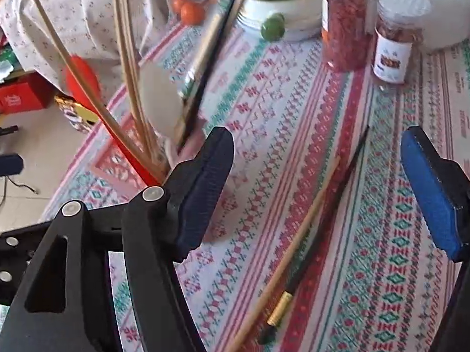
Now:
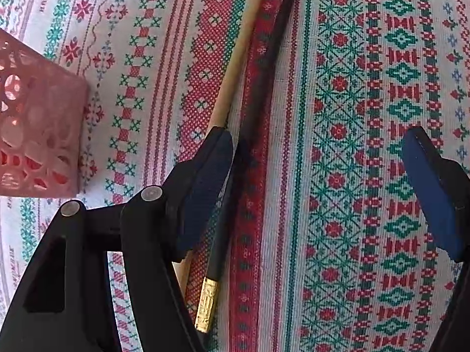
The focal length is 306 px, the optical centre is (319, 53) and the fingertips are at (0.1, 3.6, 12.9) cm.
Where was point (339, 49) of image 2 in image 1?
[373, 194]
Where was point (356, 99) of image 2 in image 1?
[379, 217]
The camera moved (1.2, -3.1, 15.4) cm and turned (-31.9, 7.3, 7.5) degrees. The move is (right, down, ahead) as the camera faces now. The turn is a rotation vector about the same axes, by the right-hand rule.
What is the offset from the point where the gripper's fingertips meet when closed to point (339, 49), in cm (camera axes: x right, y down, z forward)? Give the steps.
In image 1: (373, 194)
Lens distortion: too large to triangulate
Depth: about 14.6 cm
Right of the camera = (x - centre x) * depth / focal length = (339 - 319) * 14.6 / 306 = 1.0 cm
Down from the camera = (y - centre y) * depth / focal length = (49 - 53) * 14.6 / 306 = -0.2 cm
Offset = (right, down, depth) - fingertips = (1.0, -0.2, 14.6) - (0.1, 3.6, 12.9) = (0.9, -3.8, 1.7) cm
Would the fingertips close on that exact spot? no
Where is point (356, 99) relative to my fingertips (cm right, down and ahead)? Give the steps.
In image 1: (379, 217)
Lens distortion: too large to triangulate
Depth: about 13.7 cm
Right of the camera = (x - centre x) * depth / focal length = (356 - 319) * 13.7 / 306 = 1.7 cm
Down from the camera = (y - centre y) * depth / focal length = (99 - 53) * 13.7 / 306 = 2.1 cm
Offset = (right, down, depth) - fingertips = (1.7, 2.1, 13.7) - (0.1, 3.6, 12.9) = (1.6, -1.5, 0.8) cm
Would the fingertips close on that exact spot? maybe
